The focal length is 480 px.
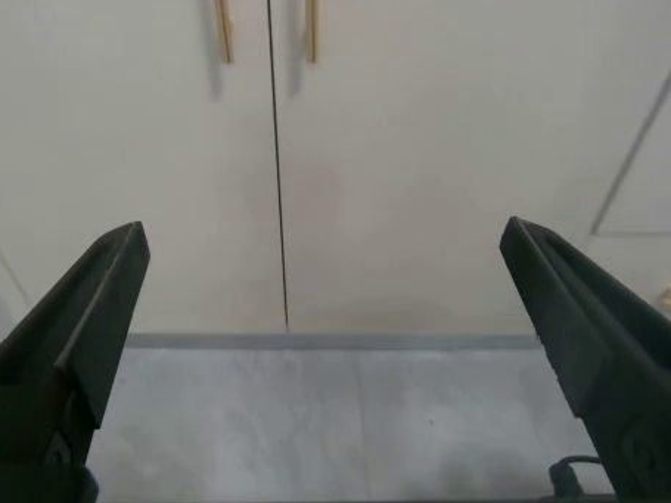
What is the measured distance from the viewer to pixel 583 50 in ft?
1.62

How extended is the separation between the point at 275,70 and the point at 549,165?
0.34 m

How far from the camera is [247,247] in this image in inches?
25.24

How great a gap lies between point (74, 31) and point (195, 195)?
0.21 metres

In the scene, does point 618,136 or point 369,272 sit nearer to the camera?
point 618,136

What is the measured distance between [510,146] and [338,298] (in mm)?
313

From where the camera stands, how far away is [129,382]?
80.6 cm

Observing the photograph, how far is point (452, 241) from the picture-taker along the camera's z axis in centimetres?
65.6

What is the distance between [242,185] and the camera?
1.883 ft

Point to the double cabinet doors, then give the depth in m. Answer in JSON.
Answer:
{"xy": [270, 148], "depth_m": 0.542}

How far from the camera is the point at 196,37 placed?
0.45m

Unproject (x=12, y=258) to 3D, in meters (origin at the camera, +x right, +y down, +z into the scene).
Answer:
(-0.453, 0.010, 0.632)

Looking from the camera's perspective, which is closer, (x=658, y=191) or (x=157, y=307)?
(x=658, y=191)

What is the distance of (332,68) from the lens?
0.49m

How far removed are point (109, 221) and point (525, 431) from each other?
704mm

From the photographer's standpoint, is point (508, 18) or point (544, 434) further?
point (544, 434)

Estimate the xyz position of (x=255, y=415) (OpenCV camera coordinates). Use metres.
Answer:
(-0.133, 0.270, 0.781)

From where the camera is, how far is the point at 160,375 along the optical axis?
81.9 centimetres
